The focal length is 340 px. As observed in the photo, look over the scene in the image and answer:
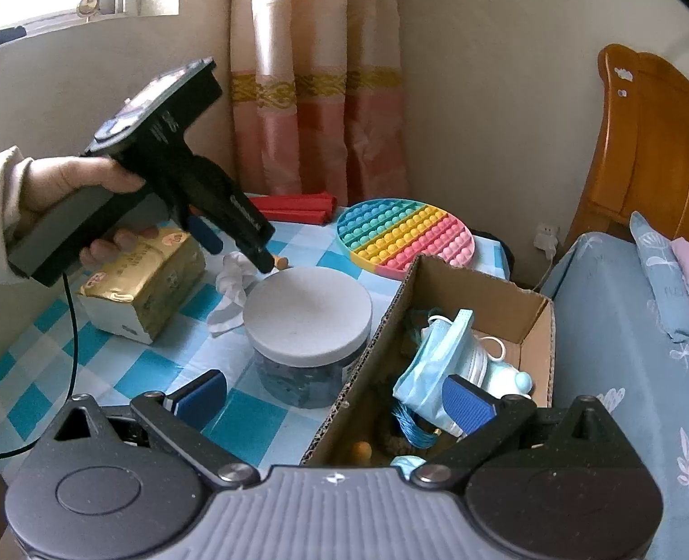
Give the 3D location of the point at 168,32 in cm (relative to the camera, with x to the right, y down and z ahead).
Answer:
(-28.9, -41.9, 38.9)

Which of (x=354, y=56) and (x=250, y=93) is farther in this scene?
(x=354, y=56)

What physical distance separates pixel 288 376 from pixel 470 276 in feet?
0.576

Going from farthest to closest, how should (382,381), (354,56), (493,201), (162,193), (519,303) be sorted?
1. (493,201)
2. (354,56)
3. (519,303)
4. (382,381)
5. (162,193)

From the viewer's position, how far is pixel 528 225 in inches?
41.32

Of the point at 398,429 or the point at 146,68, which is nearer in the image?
the point at 398,429

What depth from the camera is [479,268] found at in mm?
416

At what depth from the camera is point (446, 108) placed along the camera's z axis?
93.3 cm

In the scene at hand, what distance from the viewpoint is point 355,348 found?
226 mm

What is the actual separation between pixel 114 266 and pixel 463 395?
342mm

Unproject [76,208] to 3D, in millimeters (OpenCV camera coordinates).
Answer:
(-157, -45, 148)

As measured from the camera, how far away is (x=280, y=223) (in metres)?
0.481

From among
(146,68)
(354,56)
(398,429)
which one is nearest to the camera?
(398,429)

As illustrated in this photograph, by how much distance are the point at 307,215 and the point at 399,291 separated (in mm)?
258

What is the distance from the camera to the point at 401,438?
8.17 inches

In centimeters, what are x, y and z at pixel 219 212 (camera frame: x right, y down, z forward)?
(-8.1, -4.5, 20.7)

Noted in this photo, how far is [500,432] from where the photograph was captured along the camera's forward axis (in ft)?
0.243

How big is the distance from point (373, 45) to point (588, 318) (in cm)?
84.1

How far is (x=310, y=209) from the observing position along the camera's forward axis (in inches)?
18.88

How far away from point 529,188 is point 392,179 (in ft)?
1.538

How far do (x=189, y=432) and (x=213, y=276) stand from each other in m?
0.330

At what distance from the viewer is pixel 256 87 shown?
504 millimetres

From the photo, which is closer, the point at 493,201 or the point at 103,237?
the point at 103,237
